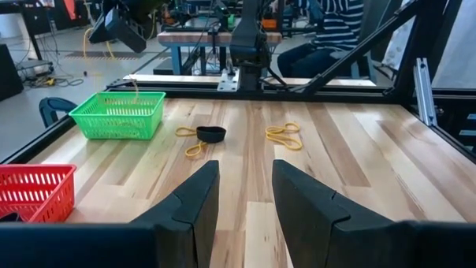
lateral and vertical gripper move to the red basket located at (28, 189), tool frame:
left: 10.4 inches / down: 5.1 inches
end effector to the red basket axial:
7.1 inches
